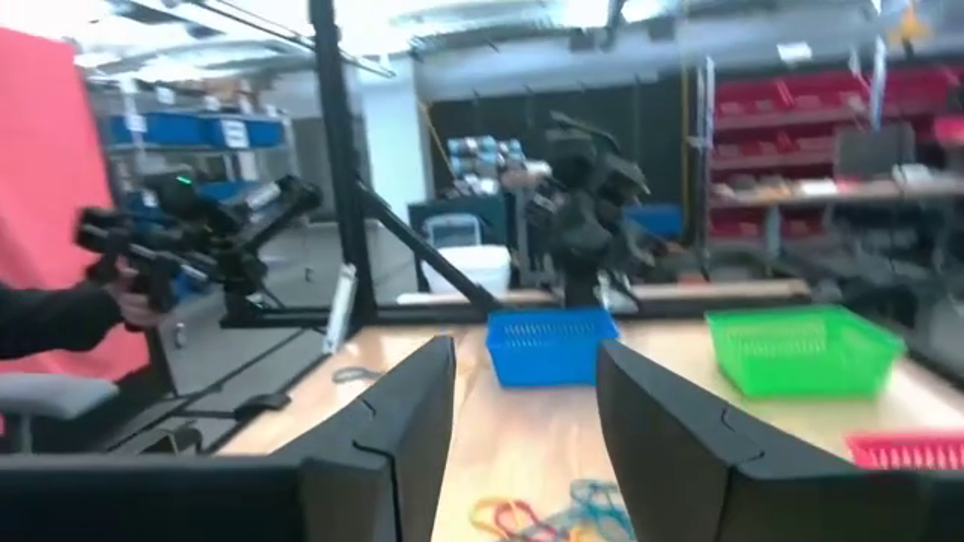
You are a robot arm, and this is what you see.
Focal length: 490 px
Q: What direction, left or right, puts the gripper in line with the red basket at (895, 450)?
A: Right.
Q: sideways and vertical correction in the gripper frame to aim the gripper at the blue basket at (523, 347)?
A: 3cm right, 21cm down.
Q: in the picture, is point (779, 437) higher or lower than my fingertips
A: Lower.
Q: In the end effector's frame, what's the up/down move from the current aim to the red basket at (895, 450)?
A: 17cm down.
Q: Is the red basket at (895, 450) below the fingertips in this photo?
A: Yes.
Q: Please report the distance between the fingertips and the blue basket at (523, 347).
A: 44cm.
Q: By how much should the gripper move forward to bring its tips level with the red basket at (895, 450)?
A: 16cm.
